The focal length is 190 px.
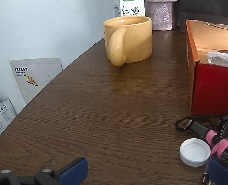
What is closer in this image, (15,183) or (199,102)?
(15,183)

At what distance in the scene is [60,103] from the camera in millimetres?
282

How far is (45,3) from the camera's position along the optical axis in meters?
0.76

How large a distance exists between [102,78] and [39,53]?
74.0 centimetres

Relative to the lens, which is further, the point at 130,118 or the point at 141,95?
the point at 141,95

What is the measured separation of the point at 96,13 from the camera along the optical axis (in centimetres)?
71.4

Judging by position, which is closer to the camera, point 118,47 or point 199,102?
point 199,102

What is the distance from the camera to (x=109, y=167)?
17.3 cm

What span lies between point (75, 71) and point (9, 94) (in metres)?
1.13

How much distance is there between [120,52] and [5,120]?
1305 mm

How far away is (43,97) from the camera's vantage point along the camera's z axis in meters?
0.31

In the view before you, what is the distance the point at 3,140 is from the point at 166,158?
217mm

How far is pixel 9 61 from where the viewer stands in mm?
1063

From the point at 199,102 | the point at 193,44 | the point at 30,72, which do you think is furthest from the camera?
the point at 30,72

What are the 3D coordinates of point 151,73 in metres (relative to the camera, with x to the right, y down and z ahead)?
(0.063, -0.033, 0.320)

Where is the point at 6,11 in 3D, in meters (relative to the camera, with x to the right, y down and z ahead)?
(-0.613, -0.455, 0.866)

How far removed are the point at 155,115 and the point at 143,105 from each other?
0.079 feet

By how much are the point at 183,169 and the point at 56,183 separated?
123 millimetres

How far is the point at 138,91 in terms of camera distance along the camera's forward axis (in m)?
0.28

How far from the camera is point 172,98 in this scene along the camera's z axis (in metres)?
0.25

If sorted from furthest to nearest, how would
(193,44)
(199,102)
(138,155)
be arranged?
1. (193,44)
2. (199,102)
3. (138,155)

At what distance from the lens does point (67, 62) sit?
89.6cm

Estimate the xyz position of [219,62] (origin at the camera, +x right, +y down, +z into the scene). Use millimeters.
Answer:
(142, -45, 229)
